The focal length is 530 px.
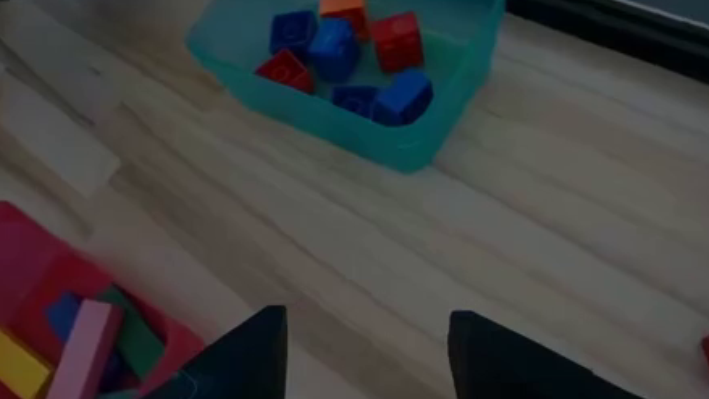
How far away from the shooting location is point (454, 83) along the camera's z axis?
0.993 ft

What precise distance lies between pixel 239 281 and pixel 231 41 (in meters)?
0.177

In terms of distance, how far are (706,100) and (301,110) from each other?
0.247 meters

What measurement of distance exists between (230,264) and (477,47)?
20.7 cm

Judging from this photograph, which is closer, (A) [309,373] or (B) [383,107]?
(A) [309,373]

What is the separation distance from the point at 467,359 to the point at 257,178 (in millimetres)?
301

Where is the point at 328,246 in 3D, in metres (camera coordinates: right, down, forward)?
(-0.017, 0.031, 0.342)

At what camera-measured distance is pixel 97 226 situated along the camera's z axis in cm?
39.2

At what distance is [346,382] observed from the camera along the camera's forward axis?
0.301m

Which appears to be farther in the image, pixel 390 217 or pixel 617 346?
pixel 390 217

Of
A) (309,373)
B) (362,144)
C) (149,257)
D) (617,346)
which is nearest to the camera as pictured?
(617,346)

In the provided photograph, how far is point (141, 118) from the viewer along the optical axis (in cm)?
43.0

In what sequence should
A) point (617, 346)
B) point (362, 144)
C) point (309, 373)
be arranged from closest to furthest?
point (617, 346) → point (309, 373) → point (362, 144)

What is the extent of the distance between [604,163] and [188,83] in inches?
12.51

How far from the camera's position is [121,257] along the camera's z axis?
0.375m

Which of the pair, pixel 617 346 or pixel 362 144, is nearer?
pixel 617 346

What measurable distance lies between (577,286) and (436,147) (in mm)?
118

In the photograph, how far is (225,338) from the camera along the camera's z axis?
0.086 m

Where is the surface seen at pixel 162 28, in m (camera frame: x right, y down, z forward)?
(-0.173, -0.153, 0.472)

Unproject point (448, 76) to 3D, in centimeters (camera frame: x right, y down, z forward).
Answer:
(6.4, -8.4, 37.3)

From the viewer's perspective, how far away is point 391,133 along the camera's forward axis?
0.294m

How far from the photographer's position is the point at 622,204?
31.3cm

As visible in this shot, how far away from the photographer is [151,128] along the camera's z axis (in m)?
0.423
